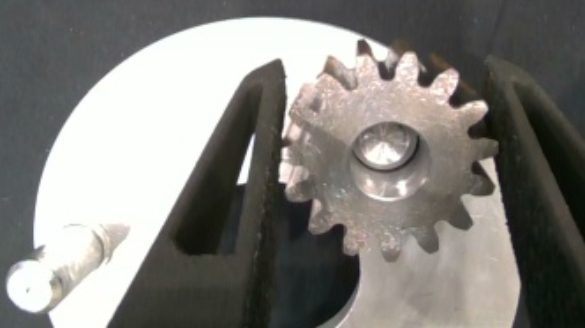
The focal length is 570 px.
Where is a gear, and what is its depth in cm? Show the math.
Location: (381, 156)
Endpoints: (378, 244), (405, 54)
Size in the image = √((405 − 378)² + (244 − 54)²) = 192 px
Real size ≈ 3.9 cm
Depth = focal length × real size ÷ size in the image = 570 × 3.9 ÷ 192 = 11.6 cm
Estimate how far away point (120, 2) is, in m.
0.156
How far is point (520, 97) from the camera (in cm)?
10.4
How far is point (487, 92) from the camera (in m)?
0.118
